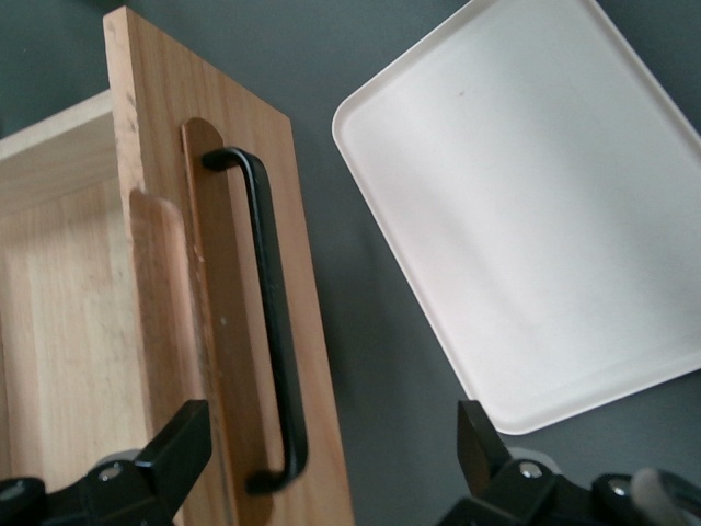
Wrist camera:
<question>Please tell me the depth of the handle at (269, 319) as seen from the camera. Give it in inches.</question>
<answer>7.6 inches</answer>
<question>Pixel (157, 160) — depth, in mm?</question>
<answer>190 millimeters</answer>
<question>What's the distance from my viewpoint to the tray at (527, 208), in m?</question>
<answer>0.394 meters</answer>
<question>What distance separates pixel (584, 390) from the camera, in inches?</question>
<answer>14.6 inches</answer>
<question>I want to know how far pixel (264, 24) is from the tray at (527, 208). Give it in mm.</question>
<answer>390 millimeters</answer>
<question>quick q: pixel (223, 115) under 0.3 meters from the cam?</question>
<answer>Yes</answer>
